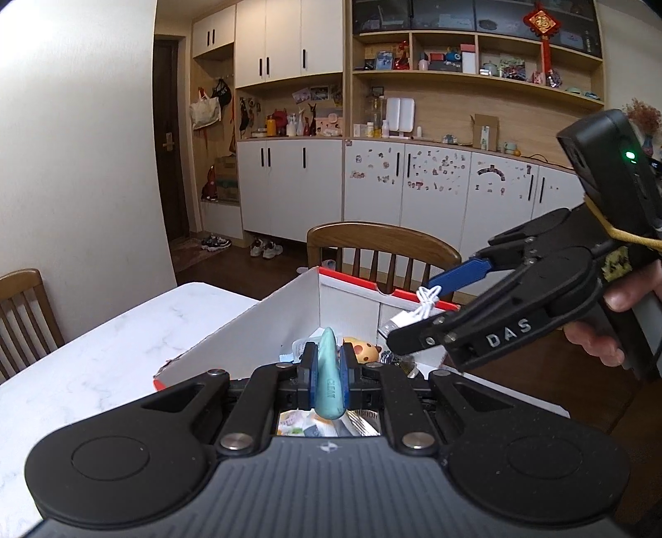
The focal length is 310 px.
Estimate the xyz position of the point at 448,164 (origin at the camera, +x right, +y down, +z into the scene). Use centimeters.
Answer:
(70.3, -64.9, 163.8)

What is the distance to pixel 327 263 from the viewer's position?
7.685ft

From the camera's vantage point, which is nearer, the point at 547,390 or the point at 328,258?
the point at 547,390

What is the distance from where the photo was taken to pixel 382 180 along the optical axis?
1.88m

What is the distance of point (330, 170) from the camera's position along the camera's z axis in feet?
6.70

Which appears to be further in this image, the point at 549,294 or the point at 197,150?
the point at 197,150

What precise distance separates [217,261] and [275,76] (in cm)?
160.5

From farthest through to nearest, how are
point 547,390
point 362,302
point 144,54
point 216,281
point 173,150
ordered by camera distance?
point 173,150 > point 216,281 > point 547,390 > point 144,54 > point 362,302

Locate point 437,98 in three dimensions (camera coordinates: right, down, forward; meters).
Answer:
(0.742, -1.197, 1.755)

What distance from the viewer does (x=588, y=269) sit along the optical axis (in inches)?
3.94

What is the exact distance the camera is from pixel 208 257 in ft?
8.67

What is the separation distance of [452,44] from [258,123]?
1732 mm

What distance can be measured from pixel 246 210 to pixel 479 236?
1.89 metres

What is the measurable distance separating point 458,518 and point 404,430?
0.03m

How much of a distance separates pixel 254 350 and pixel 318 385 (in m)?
0.27

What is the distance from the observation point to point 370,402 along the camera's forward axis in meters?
0.10

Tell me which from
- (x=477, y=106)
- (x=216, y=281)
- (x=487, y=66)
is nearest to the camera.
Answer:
(x=487, y=66)

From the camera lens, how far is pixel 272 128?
92.63 inches

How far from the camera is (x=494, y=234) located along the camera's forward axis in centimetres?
164.3

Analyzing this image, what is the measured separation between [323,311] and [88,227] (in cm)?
99.7

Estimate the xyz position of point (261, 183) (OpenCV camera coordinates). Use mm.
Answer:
(-536, -747, 2387)

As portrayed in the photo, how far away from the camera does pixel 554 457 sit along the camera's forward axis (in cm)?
4.1

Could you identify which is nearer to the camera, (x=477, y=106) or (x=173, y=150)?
(x=477, y=106)
